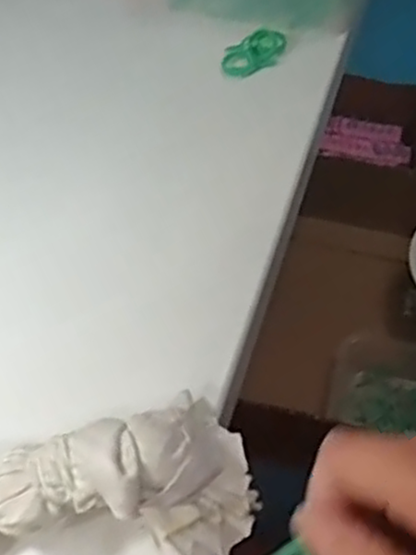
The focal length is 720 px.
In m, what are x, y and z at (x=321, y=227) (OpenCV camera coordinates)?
(0.118, -0.052, 0.735)

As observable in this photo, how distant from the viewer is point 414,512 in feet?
0.739

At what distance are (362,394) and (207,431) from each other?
348mm

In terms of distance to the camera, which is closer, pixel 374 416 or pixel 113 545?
pixel 113 545

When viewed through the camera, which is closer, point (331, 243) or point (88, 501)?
point (88, 501)

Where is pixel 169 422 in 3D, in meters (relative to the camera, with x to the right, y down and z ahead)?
(-0.016, 0.062, 0.316)

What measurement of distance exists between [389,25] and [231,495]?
1.996 m

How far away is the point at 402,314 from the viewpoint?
0.691 meters

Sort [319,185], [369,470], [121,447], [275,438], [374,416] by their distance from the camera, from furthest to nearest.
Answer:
1. [319,185]
2. [374,416]
3. [275,438]
4. [121,447]
5. [369,470]

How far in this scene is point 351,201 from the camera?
720 millimetres

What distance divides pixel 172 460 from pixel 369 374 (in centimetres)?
38.9

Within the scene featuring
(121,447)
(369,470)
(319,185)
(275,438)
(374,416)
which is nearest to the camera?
(369,470)

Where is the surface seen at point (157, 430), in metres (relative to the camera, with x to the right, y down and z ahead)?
(-0.021, 0.064, 0.311)

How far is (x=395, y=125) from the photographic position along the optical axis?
54.19 inches

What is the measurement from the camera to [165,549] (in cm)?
32.5

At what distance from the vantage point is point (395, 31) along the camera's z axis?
80.75 inches

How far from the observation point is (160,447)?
0.305 metres

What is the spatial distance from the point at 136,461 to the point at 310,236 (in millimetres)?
472

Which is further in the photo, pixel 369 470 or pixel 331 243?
pixel 331 243

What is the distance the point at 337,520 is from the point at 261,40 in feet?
1.228

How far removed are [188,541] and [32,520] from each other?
0.223 feet

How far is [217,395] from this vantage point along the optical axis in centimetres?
36.9

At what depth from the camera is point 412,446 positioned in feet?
0.762
